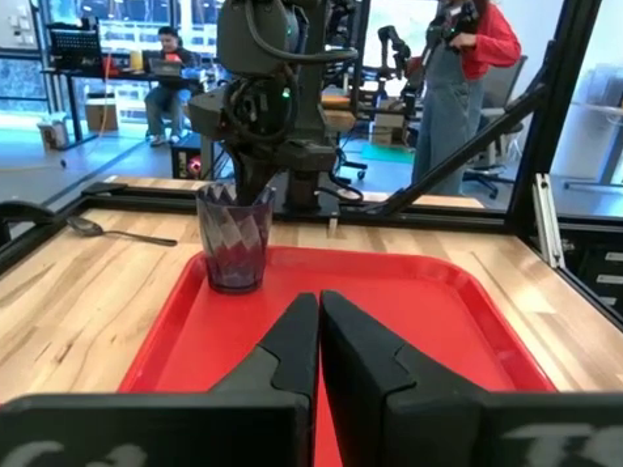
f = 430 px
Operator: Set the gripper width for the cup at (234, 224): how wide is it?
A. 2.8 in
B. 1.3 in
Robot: A.
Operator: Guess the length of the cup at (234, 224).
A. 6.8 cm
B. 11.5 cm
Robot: B.
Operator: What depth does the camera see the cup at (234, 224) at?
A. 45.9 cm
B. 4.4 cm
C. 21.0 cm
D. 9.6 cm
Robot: A.
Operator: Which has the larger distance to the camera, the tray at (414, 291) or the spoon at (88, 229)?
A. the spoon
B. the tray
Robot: A.
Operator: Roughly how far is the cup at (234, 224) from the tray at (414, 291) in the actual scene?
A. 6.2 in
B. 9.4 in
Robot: B.
